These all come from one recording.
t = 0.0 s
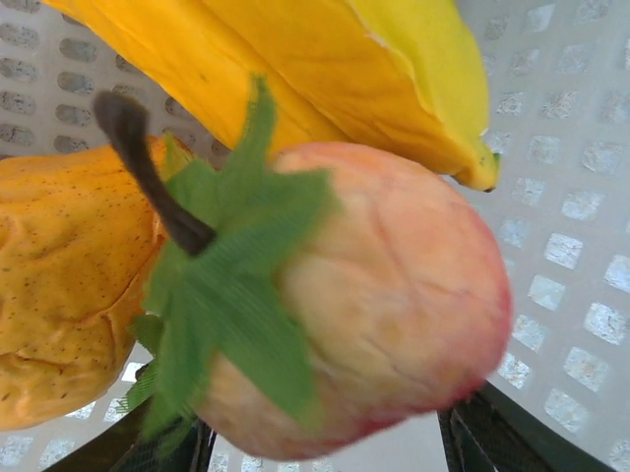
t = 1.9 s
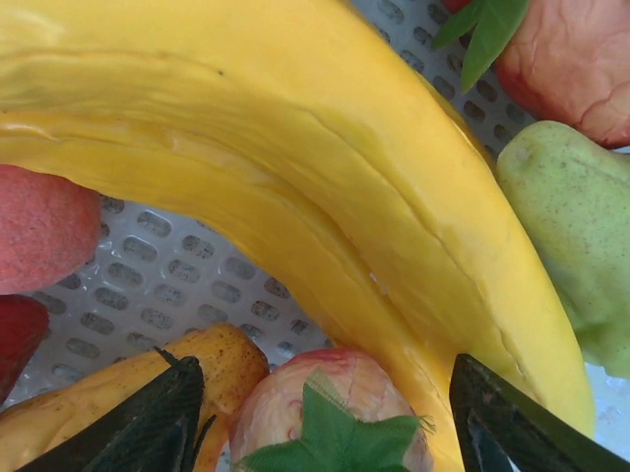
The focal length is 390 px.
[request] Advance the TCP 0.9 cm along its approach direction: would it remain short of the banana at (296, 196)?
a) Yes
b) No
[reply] a) Yes
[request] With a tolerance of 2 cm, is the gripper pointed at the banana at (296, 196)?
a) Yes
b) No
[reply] b) No
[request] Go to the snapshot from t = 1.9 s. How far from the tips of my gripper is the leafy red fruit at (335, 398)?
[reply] 1.3 cm
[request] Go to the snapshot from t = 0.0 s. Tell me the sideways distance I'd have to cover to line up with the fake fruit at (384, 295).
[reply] right: 1.0 cm
